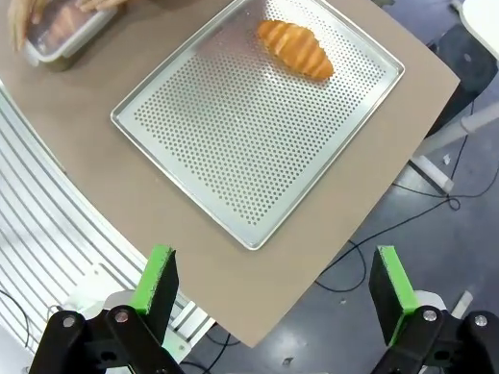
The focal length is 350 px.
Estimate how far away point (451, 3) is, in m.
1.76
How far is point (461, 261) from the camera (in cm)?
143.7
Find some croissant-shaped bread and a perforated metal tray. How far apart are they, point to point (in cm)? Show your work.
Croissant-shaped bread: at (294, 47), depth ≈ 52.4 cm
Perforated metal tray: at (226, 137), depth ≈ 52.4 cm
Difference in the image plane ≈ 17.5 cm
Depth difference = 52.4 - 52.4 = 0.0 cm
Straight-line distance = sqrt(difference in the image plane^2 + depth difference^2) = sqrt(17.5^2 + 0.0^2) = 17.5 cm
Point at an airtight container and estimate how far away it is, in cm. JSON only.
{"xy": [62, 30], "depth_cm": 50.1}
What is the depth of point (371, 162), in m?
0.54
